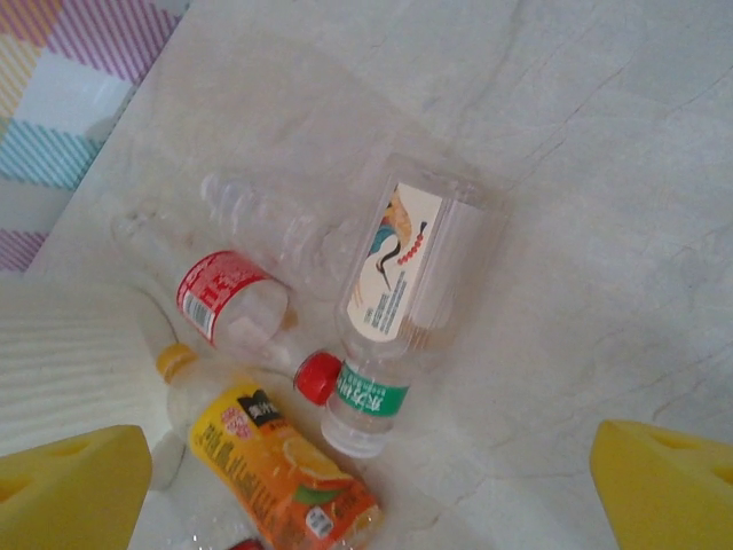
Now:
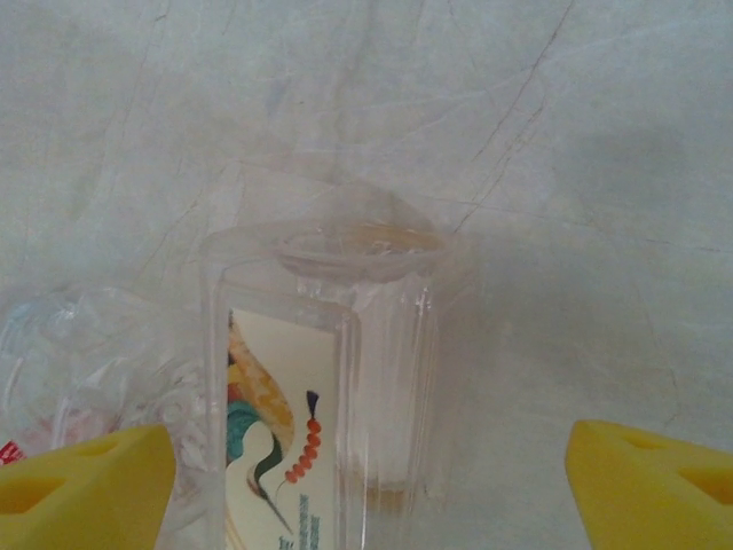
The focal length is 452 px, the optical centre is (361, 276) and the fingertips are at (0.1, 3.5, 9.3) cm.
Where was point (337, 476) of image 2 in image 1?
[423, 261]
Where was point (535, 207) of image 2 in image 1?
[546, 189]
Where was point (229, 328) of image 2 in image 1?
[394, 191]
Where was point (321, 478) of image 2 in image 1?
[415, 262]
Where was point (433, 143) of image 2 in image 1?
[505, 147]
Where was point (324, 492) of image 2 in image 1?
[414, 269]
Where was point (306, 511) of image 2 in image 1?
[401, 279]
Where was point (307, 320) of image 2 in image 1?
[432, 191]
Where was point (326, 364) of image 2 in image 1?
[435, 211]
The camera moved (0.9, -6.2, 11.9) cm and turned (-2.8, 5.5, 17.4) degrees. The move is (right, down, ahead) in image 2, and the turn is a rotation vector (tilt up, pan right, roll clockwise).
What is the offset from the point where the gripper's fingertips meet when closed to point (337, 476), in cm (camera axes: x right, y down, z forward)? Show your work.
Match in image 1: (423, 261)
Lens distortion: small
Without the rotation = (423, 261) rotated by (2.8, -5.5, -17.4) degrees = (369, 228)
Parallax in y = 228 - 476 = -248 px
Pixels from centre = 228 - 276 = -48 px
Depth = (focal length * move down - pixels from centre * move ahead) / parallax = (452 * (-6.2) - (-48) * 11.9) / (-248) = (-2802.4 - (-571.2)) / (-248) = -2231.2 / (-248) = 9.0 cm
Right of the camera = (x - centre x) * depth / focal length = (337 - 361) * 9.0 / 452 = -0.5 cm
Down from the camera = (y - centre y) * depth / focal length = (476 - 276) * 9.0 / 452 = 4.0 cm
Offset = (right, down, depth) - fingertips = (-0.5, 4.0, 9.0) - (0.1, 3.5, 9.3) = (-0.6, 0.5, -0.3) cm
Between the fingers? yes
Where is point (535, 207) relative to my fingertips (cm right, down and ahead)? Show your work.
Match in image 1: (546, 189)
Lens distortion: small
Without the rotation = (546, 189) rotated by (2.8, -5.5, -17.4) degrees = (463, 125)
Parallax in y = 125 - 207 = -82 px
Pixels from centre = 125 - 276 = -151 px
Depth = (focal length * move down - pixels from centre * move ahead) / parallax = (452 * (-6.2) - (-151) * 11.9) / (-82) = (-2802.4 - (-1796.9)) / (-82) = -1005.5 / (-82) = 12.3 cm
Right of the camera = (x - centre x) * depth / focal length = (535 - 361) * 12.3 / 452 = 4.7 cm
Down from the camera = (y - centre y) * depth / focal length = (207 - 276) * 12.3 / 452 = -1.9 cm
Offset = (right, down, depth) - fingertips = (4.7, -1.9, 12.3) - (0.1, 3.5, 9.3) = (4.6, -5.4, 3.0) cm
Between the fingers? no
